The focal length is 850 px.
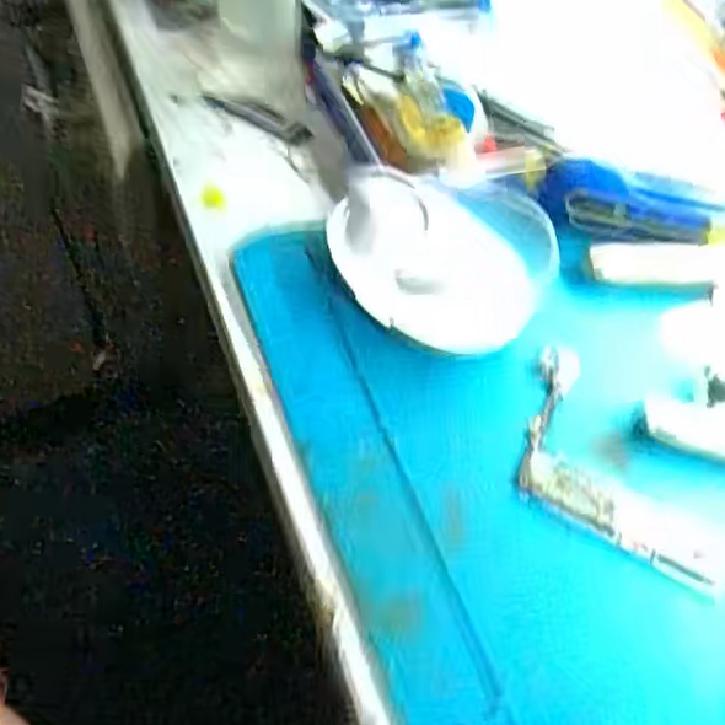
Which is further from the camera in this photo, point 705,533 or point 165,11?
point 165,11

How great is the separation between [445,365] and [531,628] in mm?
104

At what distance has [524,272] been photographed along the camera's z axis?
0.35 meters

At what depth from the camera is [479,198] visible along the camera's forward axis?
0.37m

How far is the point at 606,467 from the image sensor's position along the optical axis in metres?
0.31

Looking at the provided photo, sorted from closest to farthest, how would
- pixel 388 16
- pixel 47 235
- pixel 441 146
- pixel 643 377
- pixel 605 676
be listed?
pixel 605 676 → pixel 643 377 → pixel 441 146 → pixel 388 16 → pixel 47 235

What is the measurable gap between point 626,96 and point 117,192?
1.810 ft

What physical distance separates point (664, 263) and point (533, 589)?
16.4 centimetres

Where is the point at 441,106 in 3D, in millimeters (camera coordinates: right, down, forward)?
(37, -116, 380)

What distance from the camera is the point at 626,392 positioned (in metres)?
0.33

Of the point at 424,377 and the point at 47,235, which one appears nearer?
the point at 424,377

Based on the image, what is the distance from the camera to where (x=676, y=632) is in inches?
10.92

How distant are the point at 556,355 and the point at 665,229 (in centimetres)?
8.4

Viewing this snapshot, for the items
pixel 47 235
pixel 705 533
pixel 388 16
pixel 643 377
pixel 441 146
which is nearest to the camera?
pixel 705 533

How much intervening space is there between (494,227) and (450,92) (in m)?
0.07

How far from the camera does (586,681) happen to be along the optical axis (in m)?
0.27

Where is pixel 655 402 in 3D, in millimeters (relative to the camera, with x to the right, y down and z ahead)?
(117, 16, 327)

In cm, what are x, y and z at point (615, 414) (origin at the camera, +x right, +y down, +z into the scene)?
(10.0, 2.0, 32.4)

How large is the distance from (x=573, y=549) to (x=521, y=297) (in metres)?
0.11

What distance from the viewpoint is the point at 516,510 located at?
0.30m

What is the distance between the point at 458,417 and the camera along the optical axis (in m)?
0.32

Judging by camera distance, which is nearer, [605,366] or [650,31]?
[605,366]

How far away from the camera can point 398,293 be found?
33.7cm
